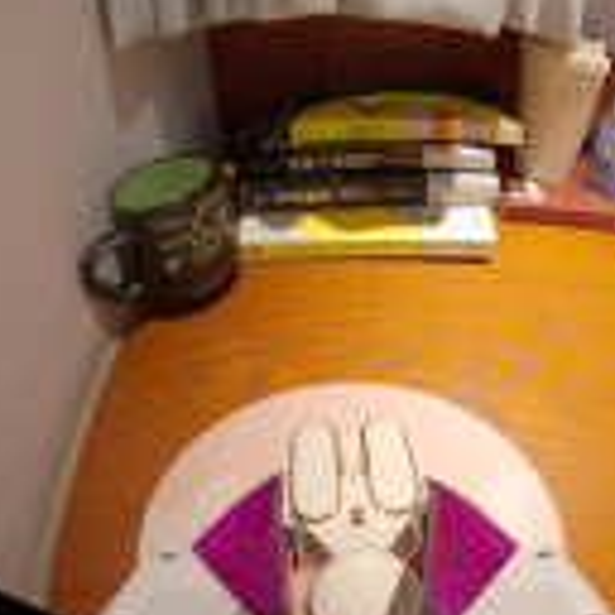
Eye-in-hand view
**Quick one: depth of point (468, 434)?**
It's about 22.3 cm away.

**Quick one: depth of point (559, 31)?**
It's about 22.2 cm away.

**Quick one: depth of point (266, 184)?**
It's about 34.8 cm away.

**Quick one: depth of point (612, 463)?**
It's about 19.4 cm away.

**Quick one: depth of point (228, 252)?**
It's about 30.8 cm away.

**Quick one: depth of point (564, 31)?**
It's about 22.0 cm away.

